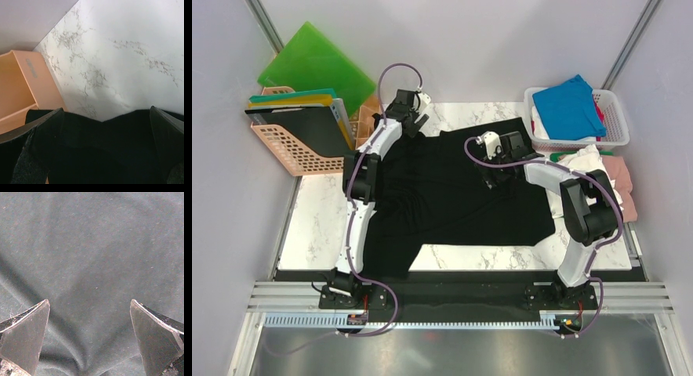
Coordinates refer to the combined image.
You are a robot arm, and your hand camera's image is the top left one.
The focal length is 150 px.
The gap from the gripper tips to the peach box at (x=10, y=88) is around 163 millimetres.
